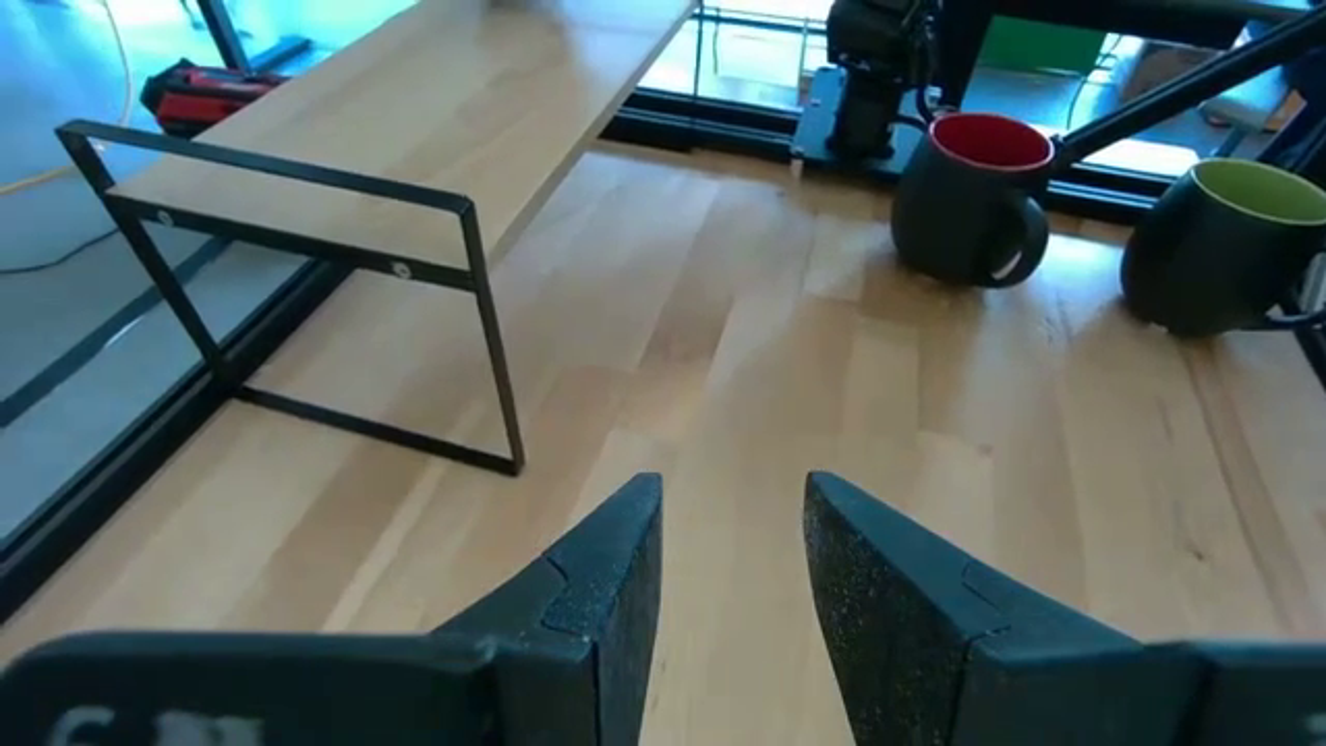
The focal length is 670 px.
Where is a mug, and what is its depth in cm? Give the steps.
Position in the image: (1223, 247)
Edges: (1223, 158), (1223, 330)
Apparent size = 330 − 158 = 172 px
Real size ≈ 12.3 cm
Distance from the camera = focal length × real size ÷ apparent size = 670 × 12.3 ÷ 172 = 47.9 cm
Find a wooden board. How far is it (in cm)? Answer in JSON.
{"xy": [463, 102], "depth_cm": 39.9}
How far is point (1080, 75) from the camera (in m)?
2.956
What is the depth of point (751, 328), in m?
0.496
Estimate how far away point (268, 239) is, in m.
0.316
